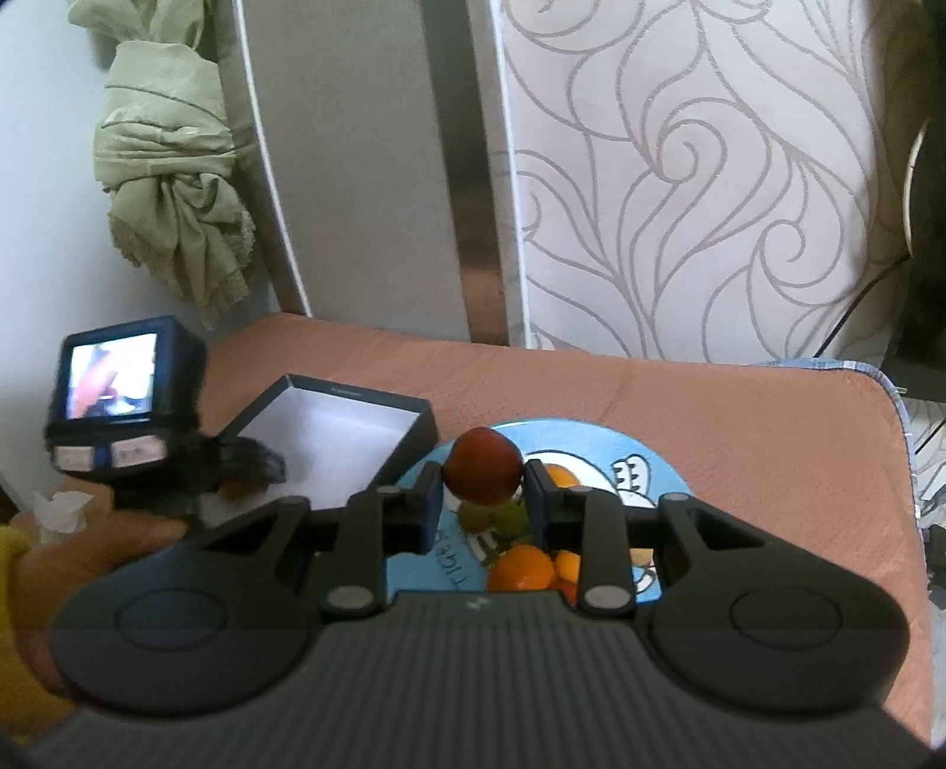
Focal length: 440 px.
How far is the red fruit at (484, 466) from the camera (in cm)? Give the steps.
Actual size ≈ 2.3 cm
Endpoints: (468, 501), (501, 434)
Size in pixels = √((501 - 468)² + (501 - 434)²) = 75 px
Distance from the camera = focal length × actual size / size in pixels = 440 × 2.3 / 75 = 13.5 cm
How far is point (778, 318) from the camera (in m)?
0.439
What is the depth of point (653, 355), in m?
0.539
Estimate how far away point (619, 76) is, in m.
0.367
